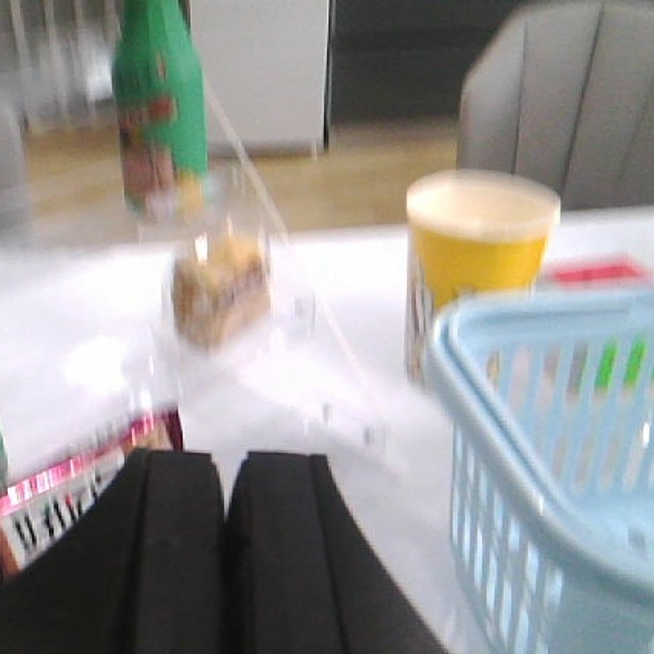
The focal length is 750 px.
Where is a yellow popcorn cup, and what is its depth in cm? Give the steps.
Location: (479, 223)
Opposite edges: (408, 275), (535, 277)
Apparent size = √((535 − 408)² + (277 − 275)²) = 127 px
True size ≈ 9.9 cm
Depth = focal length × true size ÷ apparent size = 750 × 9.9 ÷ 127 = 58.5 cm
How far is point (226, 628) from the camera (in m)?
0.079
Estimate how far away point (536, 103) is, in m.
1.631
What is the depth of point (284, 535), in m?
0.091
